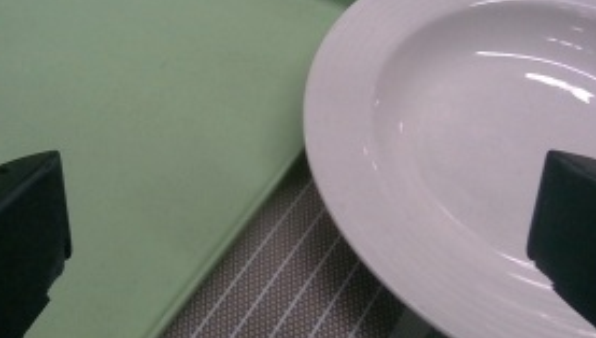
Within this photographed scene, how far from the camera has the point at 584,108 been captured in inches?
9.35

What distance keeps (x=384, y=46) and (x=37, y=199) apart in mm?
185

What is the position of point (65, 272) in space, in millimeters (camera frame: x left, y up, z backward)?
(102, -46, -200)

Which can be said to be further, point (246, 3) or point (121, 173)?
point (246, 3)

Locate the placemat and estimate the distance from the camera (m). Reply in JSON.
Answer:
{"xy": [282, 308], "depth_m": 0.195}

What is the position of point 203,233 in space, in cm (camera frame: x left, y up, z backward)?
(4.3, -2.9, -21.0)

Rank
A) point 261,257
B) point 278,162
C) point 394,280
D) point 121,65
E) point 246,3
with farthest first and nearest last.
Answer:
point 246,3
point 121,65
point 278,162
point 261,257
point 394,280

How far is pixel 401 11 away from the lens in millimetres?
236

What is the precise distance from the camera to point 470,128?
0.759 ft

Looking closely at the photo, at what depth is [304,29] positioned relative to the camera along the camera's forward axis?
27.3 centimetres

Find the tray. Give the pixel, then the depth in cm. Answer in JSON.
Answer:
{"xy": [46, 82], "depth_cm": 25.4}

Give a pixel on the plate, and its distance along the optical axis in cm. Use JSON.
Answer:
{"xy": [508, 147], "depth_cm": 22.7}

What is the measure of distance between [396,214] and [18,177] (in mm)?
144

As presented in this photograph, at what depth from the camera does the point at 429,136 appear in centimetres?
22.8

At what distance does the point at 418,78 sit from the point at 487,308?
11.4 centimetres

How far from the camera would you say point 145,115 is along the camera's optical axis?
24.3 cm

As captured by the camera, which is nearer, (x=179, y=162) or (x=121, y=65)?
(x=179, y=162)

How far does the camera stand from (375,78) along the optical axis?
0.219 metres

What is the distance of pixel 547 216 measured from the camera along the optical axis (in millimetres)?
93
